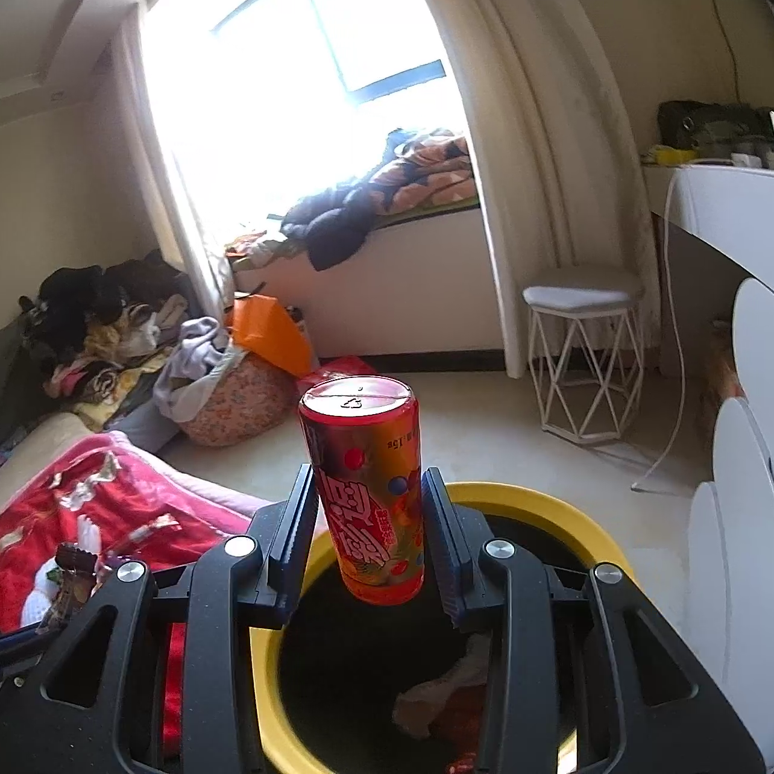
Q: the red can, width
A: Around 1.2 in
